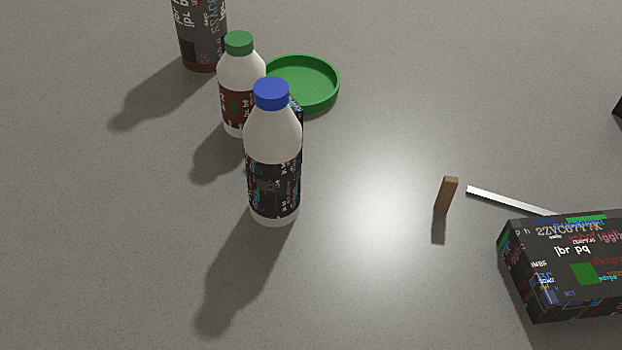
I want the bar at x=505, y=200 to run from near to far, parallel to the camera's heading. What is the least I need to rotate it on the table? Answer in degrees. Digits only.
70
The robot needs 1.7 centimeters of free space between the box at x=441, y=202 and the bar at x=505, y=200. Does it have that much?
Yes.
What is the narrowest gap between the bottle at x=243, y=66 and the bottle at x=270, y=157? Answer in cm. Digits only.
8.1
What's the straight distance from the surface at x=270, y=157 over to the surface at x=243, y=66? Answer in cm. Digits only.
14.2
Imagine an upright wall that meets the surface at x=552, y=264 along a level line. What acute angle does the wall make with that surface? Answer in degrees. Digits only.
90
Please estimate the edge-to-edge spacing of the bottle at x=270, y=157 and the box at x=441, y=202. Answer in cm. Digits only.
14.3
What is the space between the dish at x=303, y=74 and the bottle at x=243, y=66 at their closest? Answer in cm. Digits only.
1.2
